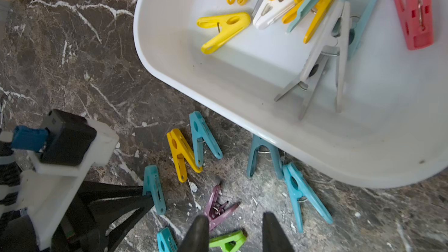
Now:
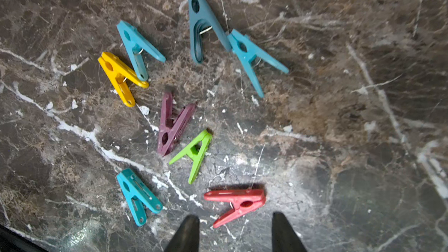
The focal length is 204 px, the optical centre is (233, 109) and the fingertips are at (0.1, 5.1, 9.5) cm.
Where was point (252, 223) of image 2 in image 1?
out of view
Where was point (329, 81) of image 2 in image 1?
[370, 245]
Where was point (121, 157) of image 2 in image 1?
[164, 215]
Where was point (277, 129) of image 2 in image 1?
out of view
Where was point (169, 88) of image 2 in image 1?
[219, 179]
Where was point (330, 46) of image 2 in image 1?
[379, 215]
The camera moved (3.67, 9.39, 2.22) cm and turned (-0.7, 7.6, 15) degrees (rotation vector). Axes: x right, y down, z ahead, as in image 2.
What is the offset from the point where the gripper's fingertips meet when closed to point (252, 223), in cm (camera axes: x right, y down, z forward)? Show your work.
Same point in image 1: out of view, so can't triangulate
Depth ~ 18.8 cm
Right of the camera ~ 1.7 cm
Down from the camera ~ 9.9 cm
Offset = (right, down, depth) - fingertips = (1.7, 9.9, 18.8) - (0.1, 5.1, 9.5) = (1.6, 4.8, 9.3) cm
Is that point where the fingertips would close? no
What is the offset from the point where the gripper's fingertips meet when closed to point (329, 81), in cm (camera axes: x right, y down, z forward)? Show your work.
Same point in image 1: (370, 245)
Lens distortion: small, but non-square pixels can throw off triangulation
Depth ~ 16.2 cm
Right of the camera = (x - centre x) * depth / focal length = (329 - 233) * 16.2 / 204 = 7.6 cm
Down from the camera = (y - centre y) * depth / focal length = (81 - 109) * 16.2 / 204 = -2.2 cm
Offset = (right, down, depth) - fingertips = (7.6, -2.2, 16.2) - (0.1, 5.1, 9.5) = (7.5, -7.3, 6.7) cm
Is that point where the fingertips would close? no
